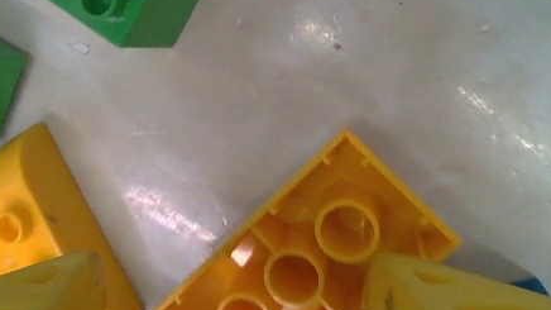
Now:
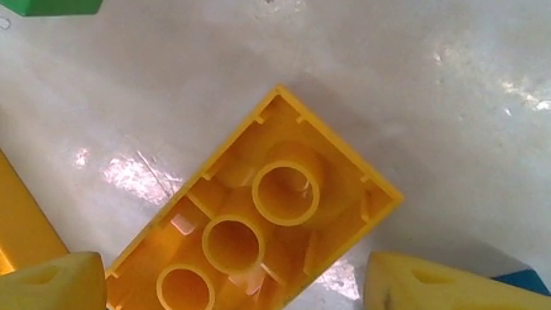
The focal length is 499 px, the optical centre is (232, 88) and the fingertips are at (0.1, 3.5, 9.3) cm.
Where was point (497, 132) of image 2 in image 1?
[550, 189]
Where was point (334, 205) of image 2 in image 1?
[391, 245]
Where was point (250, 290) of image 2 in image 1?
out of view
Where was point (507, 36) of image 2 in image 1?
out of view
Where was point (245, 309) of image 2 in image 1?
out of view
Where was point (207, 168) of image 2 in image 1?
[273, 203]
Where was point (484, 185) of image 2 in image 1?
[536, 236]
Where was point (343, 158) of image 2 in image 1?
[404, 201]
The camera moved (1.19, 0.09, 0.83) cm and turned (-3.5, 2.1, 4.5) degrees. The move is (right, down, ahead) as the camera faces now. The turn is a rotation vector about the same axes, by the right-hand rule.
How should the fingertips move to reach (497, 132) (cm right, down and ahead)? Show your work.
In image 1: (550, 189)
Lens distortion: small
With the camera's turn undone = (550, 189) rotated by (3.5, -2.1, -4.5) degrees = (528, 132)
Shift in x = 528 - 497 = 31 px
Pixels from centre = 528 - 232 = 296 px
Depth = (focal length * move right - pixels from centre * move ahead) / shift = (499 * 1.19 - 296 * 0.83) / 31 = (593.81 - 245.68) / 31 = 348.13 / 31 = 11.2 cm
Right of the camera = (x - centre x) * depth / focal length = (497 - 232) * 11.2 / 499 = 5.9 cm
Down from the camera = (y - centre y) * depth / focal length = (132 - 88) * 11.2 / 499 = 1.0 cm
From the fingertips = (right, down, depth) - fingertips = (5.9, 1.0, 11.2) - (0.1, 3.5, 9.3) = (5.8, -2.5, 1.9) cm
Between the fingers? no
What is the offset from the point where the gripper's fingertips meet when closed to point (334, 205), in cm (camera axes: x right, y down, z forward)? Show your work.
In image 1: (391, 245)
Lens distortion: small
With the camera's turn undone = (391, 245) rotated by (3.5, -2.1, -4.5) degrees = (379, 199)
Shift in x = 379 - 334 = 45 px
Pixels from centre = 379 - 232 = 147 px
Depth = (focal length * move right - pixels from centre * move ahead) / shift = (499 * 1.19 - 147 * 0.83) / 45 = (593.81 - 122.01) / 45 = 471.8 / 45 = 10.5 cm
Right of the camera = (x - centre x) * depth / focal length = (334 - 232) * 10.5 / 499 = 2.1 cm
Down from the camera = (y - centre y) * depth / focal length = (205 - 88) * 10.5 / 499 = 2.5 cm
From the fingertips = (right, down, depth) - fingertips = (2.1, 2.5, 10.5) - (0.1, 3.5, 9.3) = (2.0, -1.0, 1.2) cm
Between the fingers? no
